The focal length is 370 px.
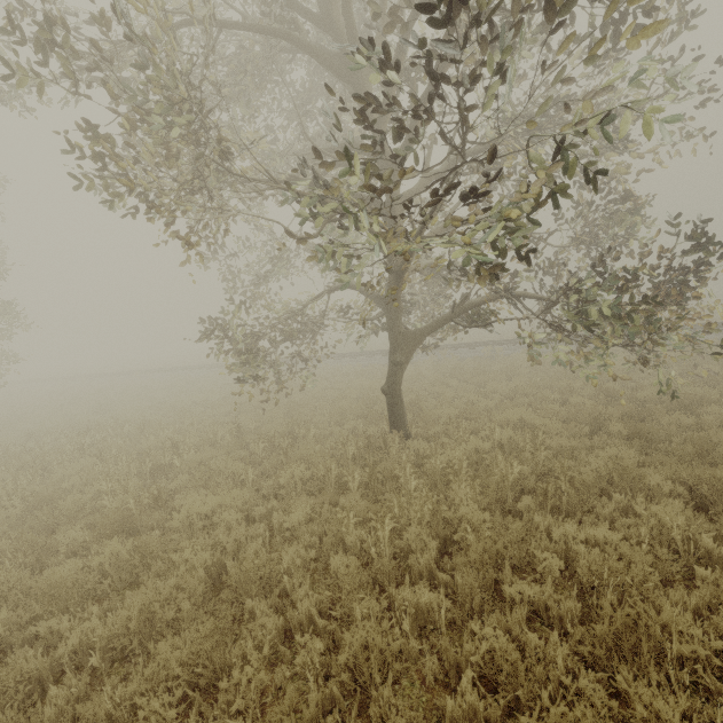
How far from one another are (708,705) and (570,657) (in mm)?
1054

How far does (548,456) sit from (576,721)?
465 cm

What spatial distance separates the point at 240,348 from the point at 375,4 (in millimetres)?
7986

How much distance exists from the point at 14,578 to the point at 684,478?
378 inches

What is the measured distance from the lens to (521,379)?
1330 centimetres

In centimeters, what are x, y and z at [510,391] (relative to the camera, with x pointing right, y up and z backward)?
(476, -96, -1173)

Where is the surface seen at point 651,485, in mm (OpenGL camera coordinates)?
(4288, -1832, -5443)

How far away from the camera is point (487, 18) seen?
2.76 metres

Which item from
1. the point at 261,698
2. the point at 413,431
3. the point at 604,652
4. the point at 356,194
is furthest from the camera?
the point at 413,431

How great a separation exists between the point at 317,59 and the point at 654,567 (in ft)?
34.1

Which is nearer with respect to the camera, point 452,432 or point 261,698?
point 261,698

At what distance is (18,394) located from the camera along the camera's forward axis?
27498 mm

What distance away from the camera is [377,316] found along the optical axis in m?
9.91

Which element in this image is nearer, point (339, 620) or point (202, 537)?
point (339, 620)

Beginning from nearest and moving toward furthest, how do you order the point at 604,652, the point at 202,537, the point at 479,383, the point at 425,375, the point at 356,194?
1. the point at 604,652
2. the point at 202,537
3. the point at 356,194
4. the point at 479,383
5. the point at 425,375

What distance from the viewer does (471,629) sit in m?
3.61

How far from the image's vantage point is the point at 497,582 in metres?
4.53

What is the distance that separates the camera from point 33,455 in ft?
33.1

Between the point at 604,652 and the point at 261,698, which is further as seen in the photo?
the point at 261,698

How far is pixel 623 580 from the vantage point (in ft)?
12.4

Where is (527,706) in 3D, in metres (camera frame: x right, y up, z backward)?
(1.35, -2.80, -2.98)

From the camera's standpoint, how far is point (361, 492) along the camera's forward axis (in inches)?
256
